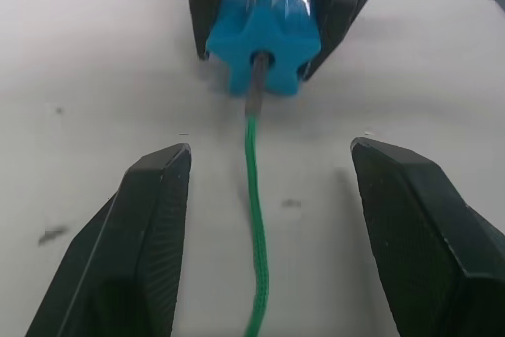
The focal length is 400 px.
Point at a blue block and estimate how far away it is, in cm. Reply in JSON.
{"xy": [271, 19], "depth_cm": 10.9}
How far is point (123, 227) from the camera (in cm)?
6.4
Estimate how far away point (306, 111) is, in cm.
12.5
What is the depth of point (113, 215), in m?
0.066
